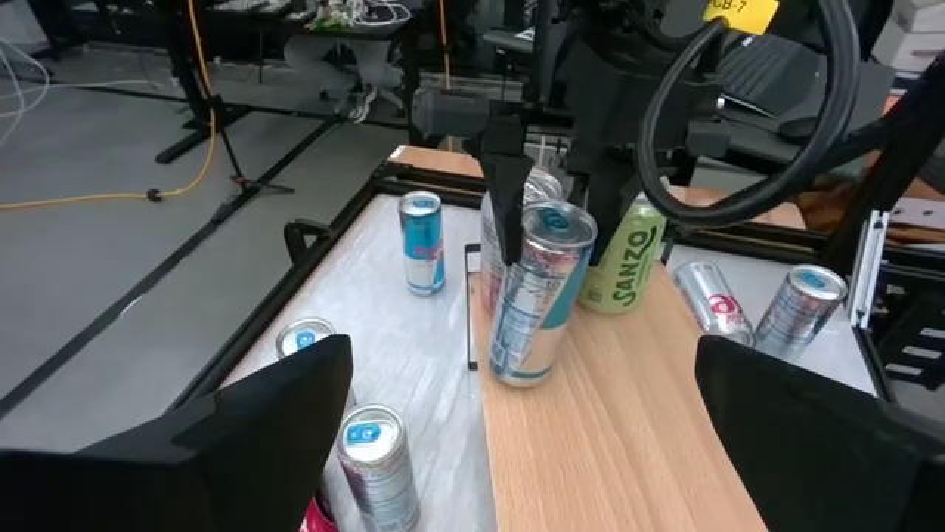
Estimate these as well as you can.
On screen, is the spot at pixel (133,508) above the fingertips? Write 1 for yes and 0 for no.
0

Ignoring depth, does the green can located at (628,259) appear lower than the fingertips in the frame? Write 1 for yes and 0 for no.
0

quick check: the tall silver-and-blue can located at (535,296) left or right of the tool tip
right

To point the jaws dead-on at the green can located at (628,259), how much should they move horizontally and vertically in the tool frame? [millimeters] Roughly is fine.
right 109, down 65

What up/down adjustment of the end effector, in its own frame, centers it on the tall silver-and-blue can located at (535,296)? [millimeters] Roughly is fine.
down 64

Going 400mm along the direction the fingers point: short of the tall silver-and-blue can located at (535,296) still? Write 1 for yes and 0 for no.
0

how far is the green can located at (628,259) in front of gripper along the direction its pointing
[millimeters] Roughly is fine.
261

